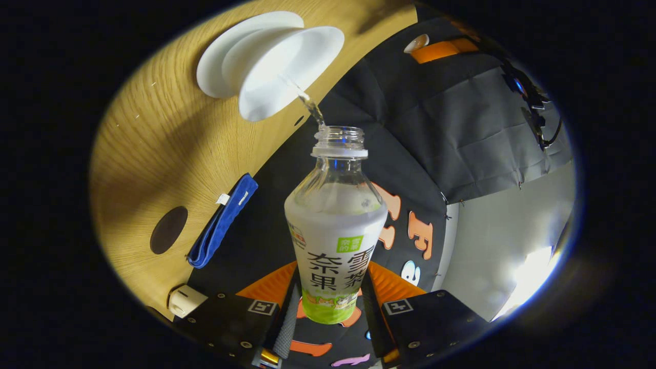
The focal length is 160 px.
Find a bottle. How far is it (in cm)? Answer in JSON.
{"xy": [335, 208], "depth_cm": 6.7}
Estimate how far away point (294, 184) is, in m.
0.542
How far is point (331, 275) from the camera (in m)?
0.077
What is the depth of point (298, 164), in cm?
55.8
